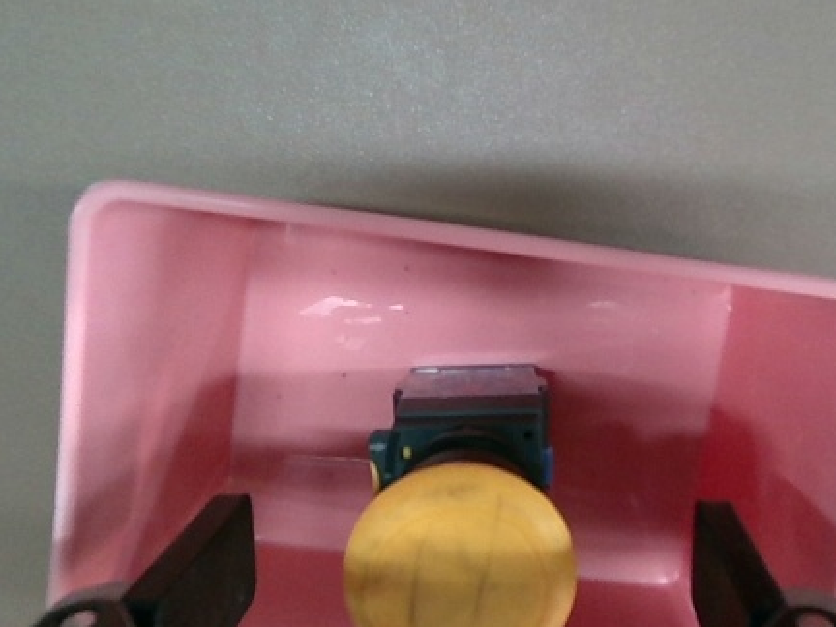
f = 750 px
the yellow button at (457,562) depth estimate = 12.2 centimeters
